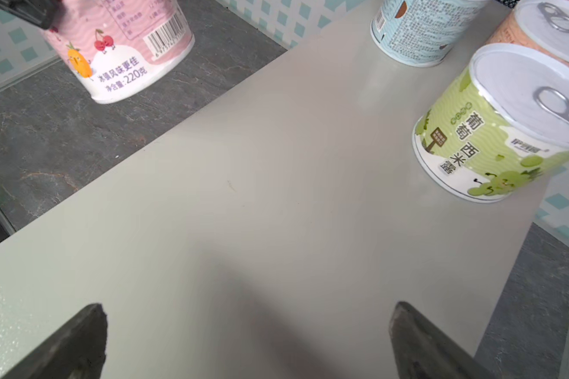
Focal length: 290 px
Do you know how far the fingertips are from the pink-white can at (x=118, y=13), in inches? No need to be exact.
6in.

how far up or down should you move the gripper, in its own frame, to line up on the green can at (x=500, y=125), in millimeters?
Up 32mm.

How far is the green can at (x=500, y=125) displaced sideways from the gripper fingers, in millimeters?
Right 137mm.

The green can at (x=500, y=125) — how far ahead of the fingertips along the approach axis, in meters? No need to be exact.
0.08m.

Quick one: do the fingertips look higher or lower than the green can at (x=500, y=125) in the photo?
Lower.

